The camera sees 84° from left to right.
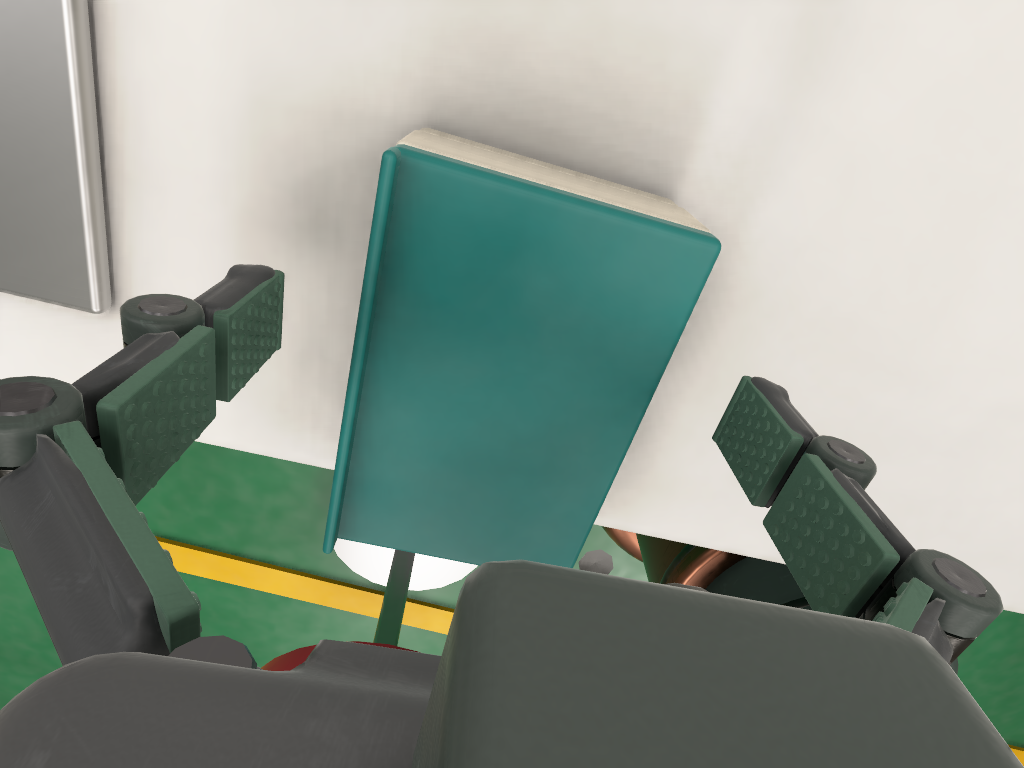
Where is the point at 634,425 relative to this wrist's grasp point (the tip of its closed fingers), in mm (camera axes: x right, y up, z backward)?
(42, -22, -25)

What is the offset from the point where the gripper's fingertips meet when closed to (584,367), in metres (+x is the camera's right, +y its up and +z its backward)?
(0.023, -0.002, -0.013)

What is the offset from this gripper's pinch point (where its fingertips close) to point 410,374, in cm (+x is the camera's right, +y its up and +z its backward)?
(-3.4, -0.4, -1.4)

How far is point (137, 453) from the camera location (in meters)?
0.102

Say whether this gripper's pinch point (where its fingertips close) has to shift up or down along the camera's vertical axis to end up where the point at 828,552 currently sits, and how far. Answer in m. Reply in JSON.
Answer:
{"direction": "down", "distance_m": 0.045}

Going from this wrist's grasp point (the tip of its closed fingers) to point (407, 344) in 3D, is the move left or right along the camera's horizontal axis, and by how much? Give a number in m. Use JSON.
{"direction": "left", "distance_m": 0.034}

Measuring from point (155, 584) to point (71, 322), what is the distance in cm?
23.2

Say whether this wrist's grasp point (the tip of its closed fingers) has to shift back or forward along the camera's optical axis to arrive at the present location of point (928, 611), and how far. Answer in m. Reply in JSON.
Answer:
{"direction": "back", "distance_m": 0.073}

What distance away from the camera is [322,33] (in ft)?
0.623

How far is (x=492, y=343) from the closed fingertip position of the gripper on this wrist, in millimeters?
13

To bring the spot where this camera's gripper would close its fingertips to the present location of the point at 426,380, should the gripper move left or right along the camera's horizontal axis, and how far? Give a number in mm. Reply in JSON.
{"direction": "left", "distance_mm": 29}

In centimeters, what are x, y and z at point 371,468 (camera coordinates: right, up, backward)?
(-5.1, -3.1, -20.6)

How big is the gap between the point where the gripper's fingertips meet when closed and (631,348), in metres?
0.039

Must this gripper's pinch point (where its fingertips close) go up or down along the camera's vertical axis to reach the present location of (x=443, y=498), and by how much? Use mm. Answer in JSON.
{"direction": "down", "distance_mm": 50}

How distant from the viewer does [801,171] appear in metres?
0.212

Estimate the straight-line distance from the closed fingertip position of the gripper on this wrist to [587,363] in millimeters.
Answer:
27

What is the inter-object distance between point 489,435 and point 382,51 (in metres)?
0.136

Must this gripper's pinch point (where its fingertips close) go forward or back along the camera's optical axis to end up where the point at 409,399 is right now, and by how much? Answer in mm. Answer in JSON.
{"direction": "forward", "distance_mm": 19}

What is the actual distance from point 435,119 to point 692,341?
138 millimetres

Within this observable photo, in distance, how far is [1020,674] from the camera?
1.639 metres
